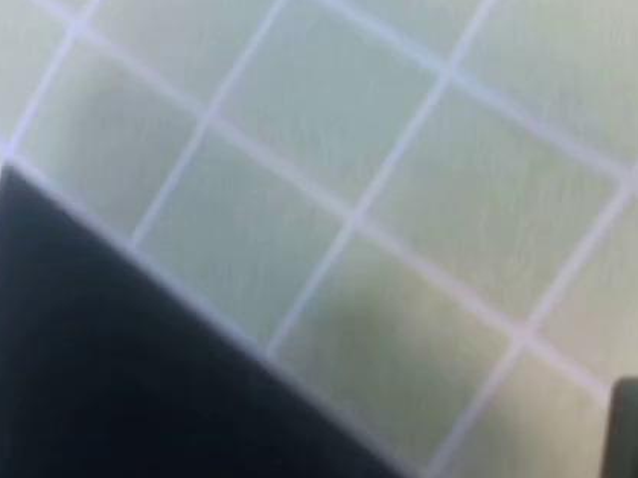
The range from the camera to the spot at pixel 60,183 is 0.281m.
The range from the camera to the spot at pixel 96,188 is 0.276m.
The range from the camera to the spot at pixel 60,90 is 0.286m.
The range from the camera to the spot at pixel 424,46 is 0.242m.
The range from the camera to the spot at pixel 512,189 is 0.228m.
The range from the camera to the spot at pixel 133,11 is 0.279m.
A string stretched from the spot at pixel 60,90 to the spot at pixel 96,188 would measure 0.034m.
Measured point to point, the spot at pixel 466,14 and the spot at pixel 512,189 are 0.047m apart.
